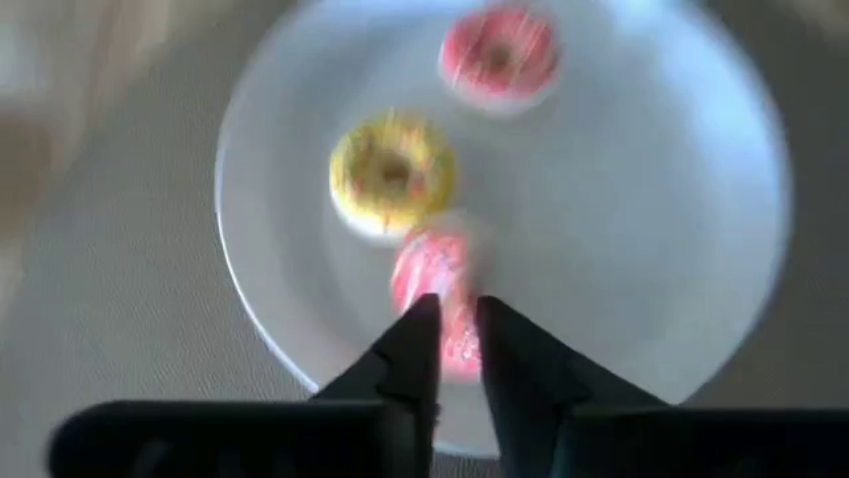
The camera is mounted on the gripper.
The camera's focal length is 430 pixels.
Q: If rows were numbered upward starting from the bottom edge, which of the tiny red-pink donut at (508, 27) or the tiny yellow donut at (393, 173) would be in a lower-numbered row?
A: the tiny yellow donut
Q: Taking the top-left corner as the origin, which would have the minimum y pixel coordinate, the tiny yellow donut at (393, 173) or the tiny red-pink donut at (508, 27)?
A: the tiny red-pink donut
